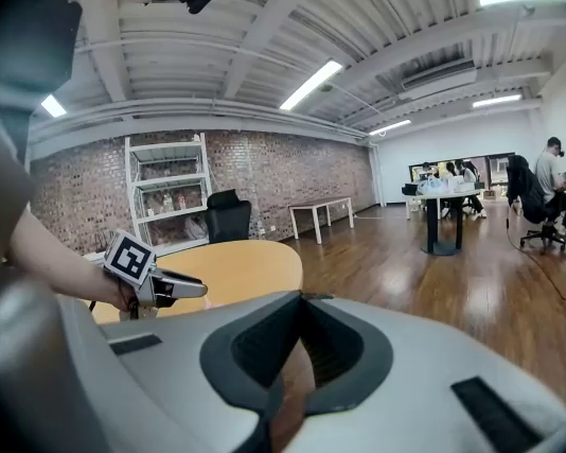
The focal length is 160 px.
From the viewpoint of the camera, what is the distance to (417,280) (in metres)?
1.161

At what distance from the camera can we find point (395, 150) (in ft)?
13.243

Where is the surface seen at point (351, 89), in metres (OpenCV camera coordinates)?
(1.307, -2.718, 2.378)

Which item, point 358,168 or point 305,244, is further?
point 358,168

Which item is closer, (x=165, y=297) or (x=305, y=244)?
(x=165, y=297)

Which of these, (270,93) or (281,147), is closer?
(270,93)

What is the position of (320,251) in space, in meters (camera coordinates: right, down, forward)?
(0.569, 0.394, 2.400)

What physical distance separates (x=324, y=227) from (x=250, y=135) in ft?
8.287

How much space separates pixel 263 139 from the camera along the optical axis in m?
2.915

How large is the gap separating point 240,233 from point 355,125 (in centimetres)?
457.6

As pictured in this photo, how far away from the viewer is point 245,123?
8.689 feet

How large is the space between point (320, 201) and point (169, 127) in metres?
3.055

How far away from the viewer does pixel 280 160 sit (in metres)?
3.141

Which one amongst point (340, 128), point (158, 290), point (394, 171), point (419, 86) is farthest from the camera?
point (394, 171)

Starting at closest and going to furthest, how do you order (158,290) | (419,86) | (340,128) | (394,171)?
(158,290) < (419,86) < (340,128) < (394,171)

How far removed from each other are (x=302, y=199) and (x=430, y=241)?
2544mm

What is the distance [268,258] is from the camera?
63.5cm

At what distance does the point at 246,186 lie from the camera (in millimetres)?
2810

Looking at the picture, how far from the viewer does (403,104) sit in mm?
2350

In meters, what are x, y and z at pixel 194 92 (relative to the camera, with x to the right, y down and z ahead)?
(-1.500, -2.114, 1.973)

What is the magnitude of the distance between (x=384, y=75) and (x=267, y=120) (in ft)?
7.922

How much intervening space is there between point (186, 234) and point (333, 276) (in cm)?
213.3

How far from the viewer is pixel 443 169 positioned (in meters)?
3.103
